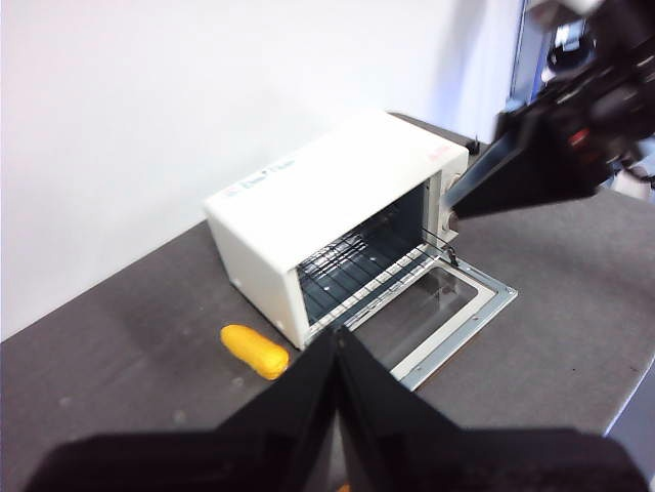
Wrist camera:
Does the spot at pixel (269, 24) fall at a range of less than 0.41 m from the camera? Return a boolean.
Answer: false
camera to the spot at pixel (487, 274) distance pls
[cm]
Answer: 79.1
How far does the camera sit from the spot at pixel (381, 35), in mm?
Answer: 1089
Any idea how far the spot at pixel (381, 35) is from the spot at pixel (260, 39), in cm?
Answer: 34.5
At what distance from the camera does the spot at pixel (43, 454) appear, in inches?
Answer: 25.0
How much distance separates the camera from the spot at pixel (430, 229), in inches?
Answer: 30.2
